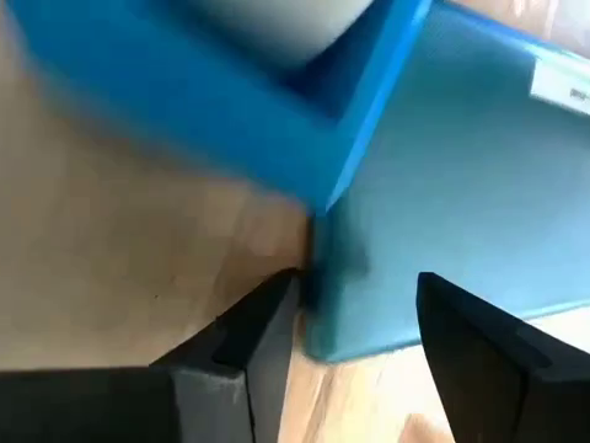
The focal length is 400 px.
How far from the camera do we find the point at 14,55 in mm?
76

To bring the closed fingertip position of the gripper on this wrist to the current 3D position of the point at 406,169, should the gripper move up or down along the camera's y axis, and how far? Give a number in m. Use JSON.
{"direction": "up", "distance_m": 0.034}

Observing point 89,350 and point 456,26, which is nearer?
point 89,350

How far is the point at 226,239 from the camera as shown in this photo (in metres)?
0.100

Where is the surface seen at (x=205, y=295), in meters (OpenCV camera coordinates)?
(-0.022, 0.018, 0.101)

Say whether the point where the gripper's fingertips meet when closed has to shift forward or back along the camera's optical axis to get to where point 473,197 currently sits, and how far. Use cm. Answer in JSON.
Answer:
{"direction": "forward", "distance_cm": 2.4}

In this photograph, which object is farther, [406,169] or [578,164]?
[578,164]

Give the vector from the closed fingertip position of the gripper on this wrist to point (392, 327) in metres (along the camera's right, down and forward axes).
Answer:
(0.011, 0.015, 0.015)

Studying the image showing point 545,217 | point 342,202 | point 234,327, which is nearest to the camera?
point 234,327

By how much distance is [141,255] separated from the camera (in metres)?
0.092

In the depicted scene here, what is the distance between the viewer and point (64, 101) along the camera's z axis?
0.081 m

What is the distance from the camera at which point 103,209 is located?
8.7 cm

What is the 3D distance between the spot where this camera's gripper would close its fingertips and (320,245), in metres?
0.017

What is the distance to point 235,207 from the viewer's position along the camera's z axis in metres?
0.100

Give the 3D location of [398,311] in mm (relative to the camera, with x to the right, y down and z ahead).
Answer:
(33, 28, 123)

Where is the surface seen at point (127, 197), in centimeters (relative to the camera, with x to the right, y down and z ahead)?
(-3.6, -0.5, 8.9)

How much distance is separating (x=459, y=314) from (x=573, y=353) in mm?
21

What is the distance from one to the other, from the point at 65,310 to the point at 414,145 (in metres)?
0.100

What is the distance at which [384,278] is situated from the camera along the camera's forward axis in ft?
0.392

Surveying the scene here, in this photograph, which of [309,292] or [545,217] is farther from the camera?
[545,217]

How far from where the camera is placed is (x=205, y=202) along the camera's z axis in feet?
0.315

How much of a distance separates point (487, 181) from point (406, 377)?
0.076m

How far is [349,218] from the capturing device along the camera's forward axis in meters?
0.113

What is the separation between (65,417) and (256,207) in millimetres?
69

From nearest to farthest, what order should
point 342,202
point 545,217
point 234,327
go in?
point 234,327 → point 342,202 → point 545,217

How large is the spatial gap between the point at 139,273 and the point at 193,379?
0.054 meters

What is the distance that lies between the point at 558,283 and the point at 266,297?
0.452 feet
